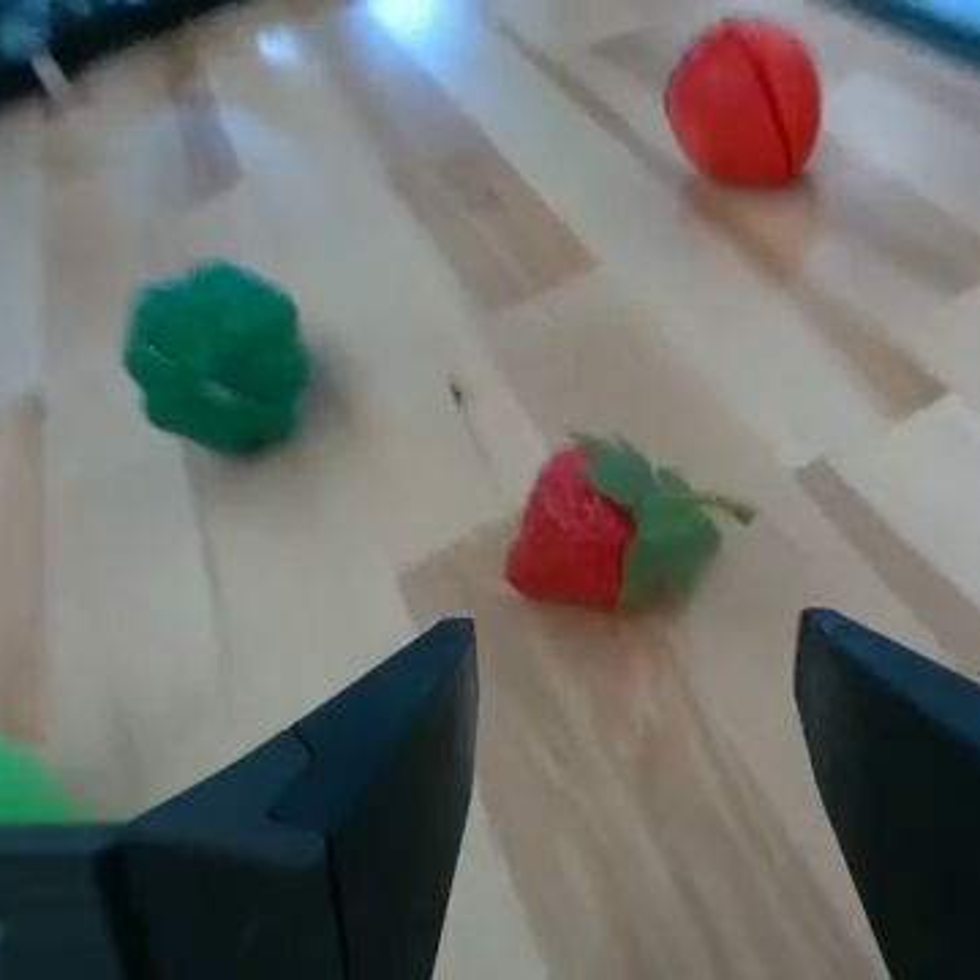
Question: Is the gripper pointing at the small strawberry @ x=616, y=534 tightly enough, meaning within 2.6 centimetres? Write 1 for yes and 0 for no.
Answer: 1

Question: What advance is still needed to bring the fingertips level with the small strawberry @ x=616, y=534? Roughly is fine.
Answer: 6 centimetres

